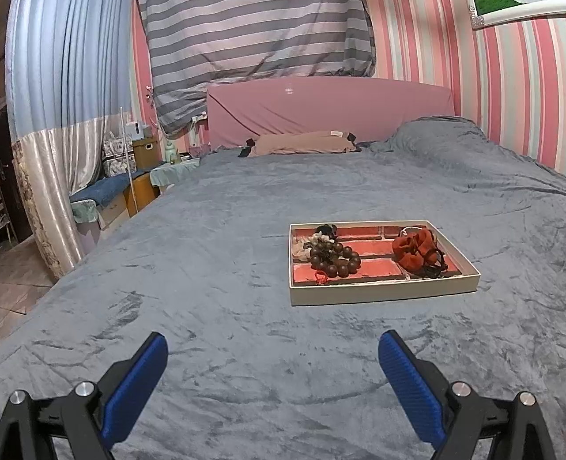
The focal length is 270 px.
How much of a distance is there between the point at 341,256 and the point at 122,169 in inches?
76.28

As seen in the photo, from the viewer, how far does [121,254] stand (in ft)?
1.91

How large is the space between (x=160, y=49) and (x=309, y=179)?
178.6cm

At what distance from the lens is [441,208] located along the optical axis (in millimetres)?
742

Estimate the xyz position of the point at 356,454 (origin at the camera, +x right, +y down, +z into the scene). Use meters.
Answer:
(0.072, 0.206, 0.182)

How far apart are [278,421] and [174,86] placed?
7.472ft

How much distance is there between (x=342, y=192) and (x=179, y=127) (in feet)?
5.60

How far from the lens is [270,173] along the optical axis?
118.1 centimetres

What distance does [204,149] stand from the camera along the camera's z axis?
2.03 m

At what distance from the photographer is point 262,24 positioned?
5.292 ft

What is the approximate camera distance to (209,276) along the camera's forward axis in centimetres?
48.2

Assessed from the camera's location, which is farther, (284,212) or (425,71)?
(425,71)

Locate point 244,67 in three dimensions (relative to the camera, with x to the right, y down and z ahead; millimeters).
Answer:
(-274, -1249, 1798)

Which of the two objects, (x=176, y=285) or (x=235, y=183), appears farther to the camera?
(x=235, y=183)

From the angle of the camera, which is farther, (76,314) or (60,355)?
(76,314)

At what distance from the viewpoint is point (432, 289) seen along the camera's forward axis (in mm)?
377

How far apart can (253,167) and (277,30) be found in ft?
4.08

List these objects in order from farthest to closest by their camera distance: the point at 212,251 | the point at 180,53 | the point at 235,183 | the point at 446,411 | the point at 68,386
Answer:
1. the point at 180,53
2. the point at 235,183
3. the point at 212,251
4. the point at 68,386
5. the point at 446,411

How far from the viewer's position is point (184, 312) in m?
0.39

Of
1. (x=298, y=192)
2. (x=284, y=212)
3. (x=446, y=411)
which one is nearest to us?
(x=446, y=411)

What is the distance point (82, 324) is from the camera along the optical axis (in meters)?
0.35

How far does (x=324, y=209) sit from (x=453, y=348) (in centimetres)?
53.4

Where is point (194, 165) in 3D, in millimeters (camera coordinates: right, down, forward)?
(-649, -483, 1899)
